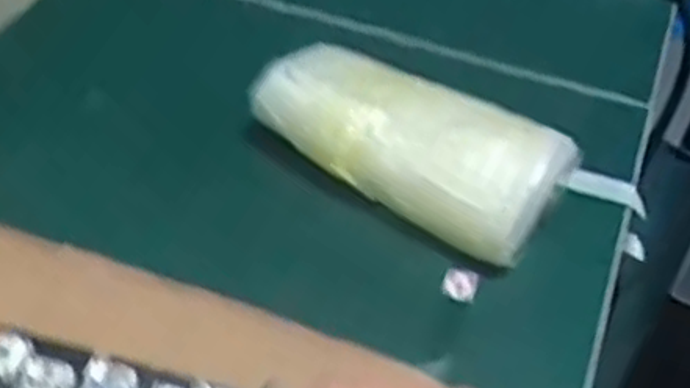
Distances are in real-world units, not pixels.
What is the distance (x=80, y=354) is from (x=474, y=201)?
15.1cm

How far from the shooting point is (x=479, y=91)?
1.630ft

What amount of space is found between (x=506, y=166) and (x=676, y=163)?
1.762 feet

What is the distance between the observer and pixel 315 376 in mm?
330

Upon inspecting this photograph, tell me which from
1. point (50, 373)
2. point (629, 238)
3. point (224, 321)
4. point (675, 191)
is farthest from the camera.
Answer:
point (675, 191)

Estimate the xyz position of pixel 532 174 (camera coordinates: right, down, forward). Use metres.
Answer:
(0.071, -0.007, 0.367)

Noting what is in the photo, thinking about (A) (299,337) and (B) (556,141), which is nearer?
(A) (299,337)

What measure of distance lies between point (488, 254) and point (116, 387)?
147mm

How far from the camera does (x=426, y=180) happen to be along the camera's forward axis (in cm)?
37.6

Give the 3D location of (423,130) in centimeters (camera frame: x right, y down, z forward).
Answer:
(3.1, -2.5, 38.7)

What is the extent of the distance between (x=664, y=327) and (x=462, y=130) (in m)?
0.218

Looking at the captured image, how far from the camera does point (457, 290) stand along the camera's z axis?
37.6 cm

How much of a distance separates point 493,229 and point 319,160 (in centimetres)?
7.8

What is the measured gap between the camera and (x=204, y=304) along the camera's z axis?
34.8cm

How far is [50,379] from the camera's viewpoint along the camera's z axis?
30.8cm

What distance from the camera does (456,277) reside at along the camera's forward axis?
374 mm

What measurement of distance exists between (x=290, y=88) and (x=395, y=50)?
0.103m

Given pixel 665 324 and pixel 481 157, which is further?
pixel 665 324

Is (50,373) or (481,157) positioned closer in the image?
(50,373)

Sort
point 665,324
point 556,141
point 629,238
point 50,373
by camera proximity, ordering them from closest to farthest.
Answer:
1. point 50,373
2. point 556,141
3. point 629,238
4. point 665,324

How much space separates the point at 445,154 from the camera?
37.8 cm

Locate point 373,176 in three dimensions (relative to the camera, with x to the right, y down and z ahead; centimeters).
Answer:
(1.1, -0.7, 38.6)

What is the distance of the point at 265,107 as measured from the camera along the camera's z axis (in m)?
0.413
